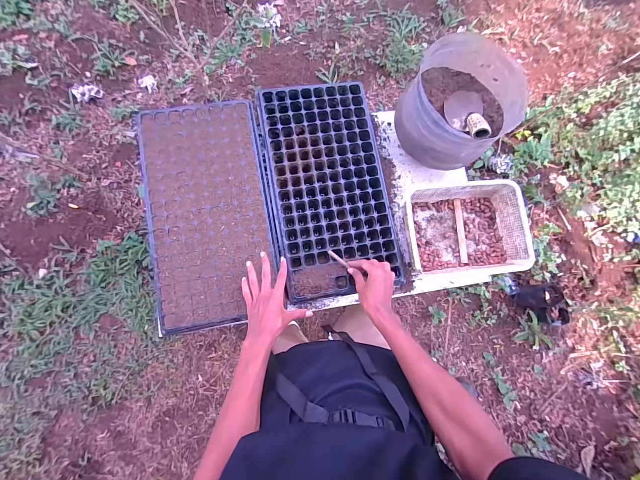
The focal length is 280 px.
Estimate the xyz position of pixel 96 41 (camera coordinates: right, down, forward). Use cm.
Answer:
(-117.1, -104.4, 146.0)

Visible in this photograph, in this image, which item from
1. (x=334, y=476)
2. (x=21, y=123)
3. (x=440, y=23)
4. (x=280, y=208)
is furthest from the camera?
(x=440, y=23)

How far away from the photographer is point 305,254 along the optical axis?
2.112 feet

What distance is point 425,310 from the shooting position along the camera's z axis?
1379mm

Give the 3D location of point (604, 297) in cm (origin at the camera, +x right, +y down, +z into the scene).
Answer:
(151.4, 30.7, 147.6)

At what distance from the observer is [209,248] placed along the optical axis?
0.63 meters

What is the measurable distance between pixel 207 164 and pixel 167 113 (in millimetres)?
162

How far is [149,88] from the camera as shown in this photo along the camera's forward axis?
4.991 feet

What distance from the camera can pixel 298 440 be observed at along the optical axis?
0.31 meters

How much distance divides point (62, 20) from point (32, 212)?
1047mm

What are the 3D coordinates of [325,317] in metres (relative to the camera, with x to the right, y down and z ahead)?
(0.028, 0.390, 1.388)

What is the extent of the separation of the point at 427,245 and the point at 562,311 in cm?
101.7

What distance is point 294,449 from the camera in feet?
0.98

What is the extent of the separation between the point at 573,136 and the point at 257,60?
1694 mm

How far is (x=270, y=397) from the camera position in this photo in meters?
0.43

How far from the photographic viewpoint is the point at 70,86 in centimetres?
147.5

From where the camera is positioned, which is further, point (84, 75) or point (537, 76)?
point (537, 76)

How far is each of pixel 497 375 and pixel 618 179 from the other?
1.17 m

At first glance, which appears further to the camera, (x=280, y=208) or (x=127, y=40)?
(x=127, y=40)

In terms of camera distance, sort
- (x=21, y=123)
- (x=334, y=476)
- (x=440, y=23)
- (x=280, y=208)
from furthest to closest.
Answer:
(x=440, y=23) > (x=21, y=123) > (x=280, y=208) > (x=334, y=476)

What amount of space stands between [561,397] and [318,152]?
1750 millimetres

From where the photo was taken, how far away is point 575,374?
1430mm

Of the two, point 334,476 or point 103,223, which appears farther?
point 103,223
